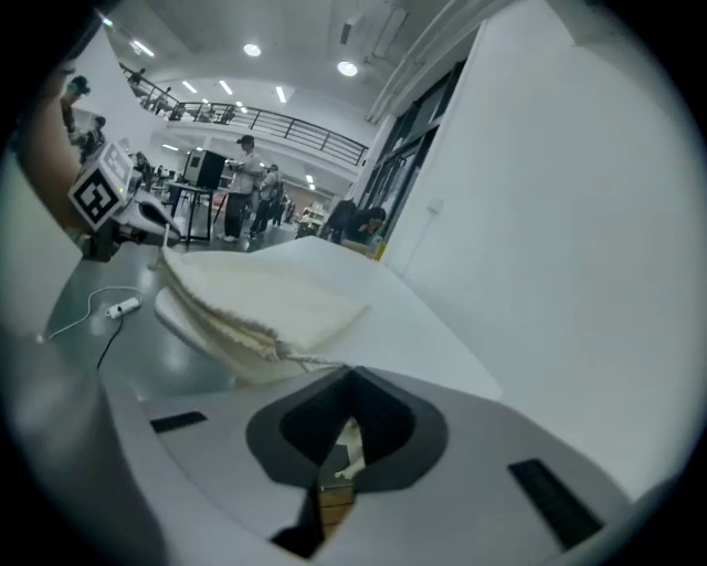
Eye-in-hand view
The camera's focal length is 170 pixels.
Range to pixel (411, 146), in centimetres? About 224.9 cm.
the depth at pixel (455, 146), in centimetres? About 82.0 cm.
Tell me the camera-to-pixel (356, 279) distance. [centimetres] About 57.8 cm.
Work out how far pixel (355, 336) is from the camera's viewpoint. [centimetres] About 26.1 cm.
